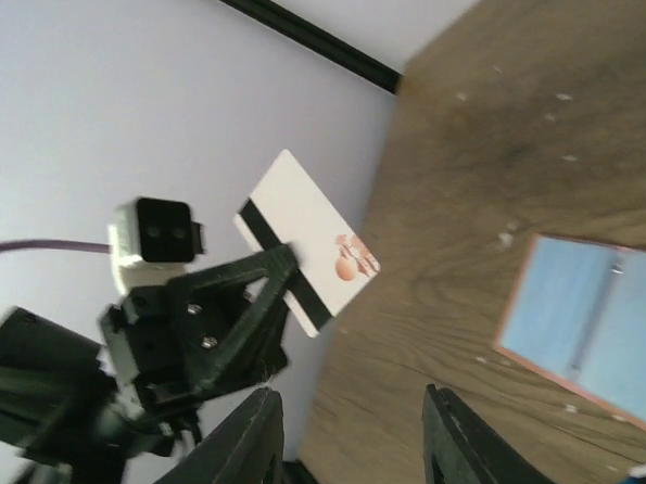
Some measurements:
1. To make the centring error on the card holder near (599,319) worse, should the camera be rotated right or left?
Left
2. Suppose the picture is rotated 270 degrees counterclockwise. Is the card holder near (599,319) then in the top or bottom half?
Bottom
